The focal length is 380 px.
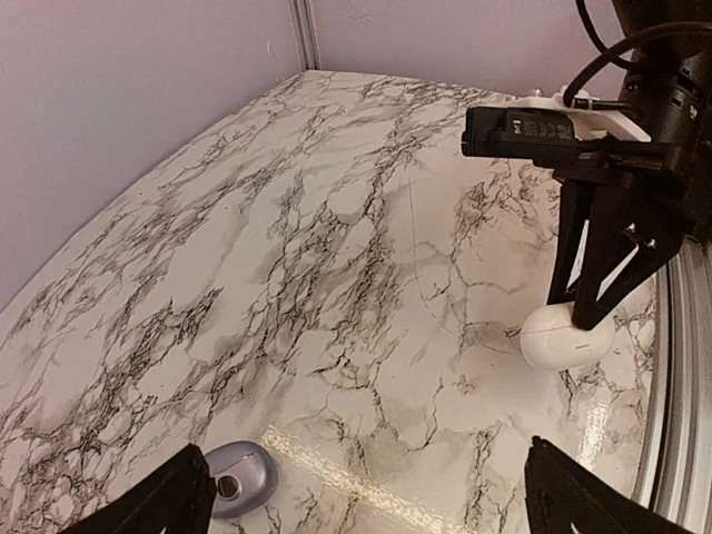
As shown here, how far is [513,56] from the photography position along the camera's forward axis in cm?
55.7

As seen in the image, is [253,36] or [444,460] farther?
[253,36]

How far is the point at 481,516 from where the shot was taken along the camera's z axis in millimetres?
194

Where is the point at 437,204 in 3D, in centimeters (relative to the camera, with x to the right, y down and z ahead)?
(8.0, -7.6, 39.3)

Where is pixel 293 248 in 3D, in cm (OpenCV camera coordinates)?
(-7.0, -2.6, 37.0)

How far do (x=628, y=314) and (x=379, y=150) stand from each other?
1.163 feet

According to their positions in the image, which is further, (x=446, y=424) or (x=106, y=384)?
(x=106, y=384)

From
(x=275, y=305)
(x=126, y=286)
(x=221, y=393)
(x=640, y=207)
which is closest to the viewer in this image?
(x=640, y=207)

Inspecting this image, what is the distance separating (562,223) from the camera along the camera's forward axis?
0.656 ft

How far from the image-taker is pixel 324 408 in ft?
0.843

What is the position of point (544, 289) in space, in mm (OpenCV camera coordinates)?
(159, 13, 303)

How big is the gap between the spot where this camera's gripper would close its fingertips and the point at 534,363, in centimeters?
15.4

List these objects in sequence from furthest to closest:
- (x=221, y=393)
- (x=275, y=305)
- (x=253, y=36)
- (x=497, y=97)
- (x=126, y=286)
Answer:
(x=253, y=36) → (x=497, y=97) → (x=126, y=286) → (x=275, y=305) → (x=221, y=393)

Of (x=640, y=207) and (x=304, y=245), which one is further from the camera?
(x=304, y=245)

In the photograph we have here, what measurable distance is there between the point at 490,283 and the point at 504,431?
13.2 cm

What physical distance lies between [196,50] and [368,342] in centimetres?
58.5

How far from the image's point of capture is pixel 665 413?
211 mm

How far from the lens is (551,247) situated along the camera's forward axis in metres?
0.335

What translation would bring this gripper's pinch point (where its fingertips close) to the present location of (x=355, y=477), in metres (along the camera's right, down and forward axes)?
(-0.006, 0.079, 0.128)

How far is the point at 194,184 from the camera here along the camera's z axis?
1.586 ft

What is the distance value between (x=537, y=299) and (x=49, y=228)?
62.5cm

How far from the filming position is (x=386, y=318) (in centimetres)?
30.3

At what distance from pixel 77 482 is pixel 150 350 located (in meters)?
0.141

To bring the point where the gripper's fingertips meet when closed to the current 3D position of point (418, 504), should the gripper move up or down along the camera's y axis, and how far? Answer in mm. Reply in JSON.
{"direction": "down", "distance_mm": 91}

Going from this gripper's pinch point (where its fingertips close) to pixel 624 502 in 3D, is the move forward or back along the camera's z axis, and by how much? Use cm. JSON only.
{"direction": "back", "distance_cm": 3.6}

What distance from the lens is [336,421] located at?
0.250 m

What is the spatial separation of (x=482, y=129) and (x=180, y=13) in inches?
23.86
